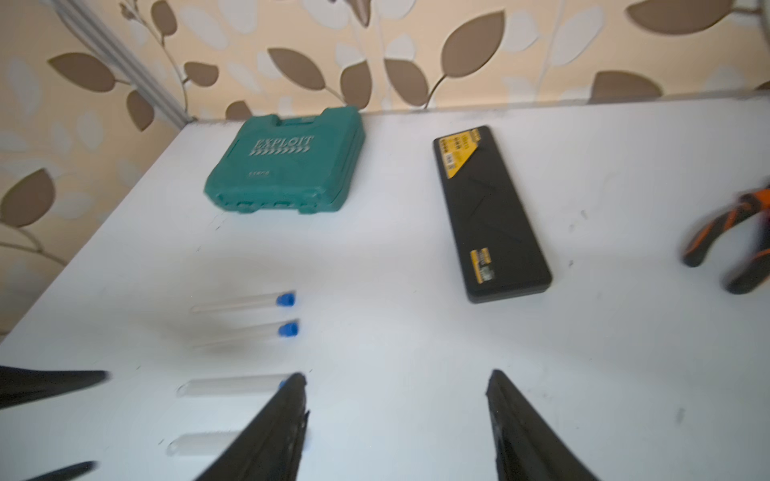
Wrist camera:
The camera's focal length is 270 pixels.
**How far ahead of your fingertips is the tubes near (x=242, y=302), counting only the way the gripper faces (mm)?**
around 238 mm

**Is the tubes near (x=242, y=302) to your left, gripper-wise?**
yes

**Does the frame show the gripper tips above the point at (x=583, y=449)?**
yes

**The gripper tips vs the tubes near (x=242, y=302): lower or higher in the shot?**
lower

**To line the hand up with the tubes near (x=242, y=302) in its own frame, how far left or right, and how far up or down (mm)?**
left by 214 mm, then down by 163 mm

